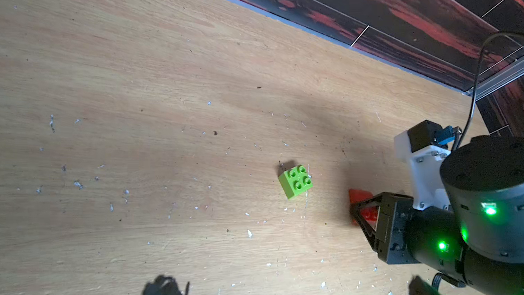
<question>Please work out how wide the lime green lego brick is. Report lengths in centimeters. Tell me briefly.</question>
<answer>Roughly 4 cm.</answer>
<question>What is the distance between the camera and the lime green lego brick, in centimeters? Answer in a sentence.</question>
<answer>I'd estimate 30 cm.</answer>
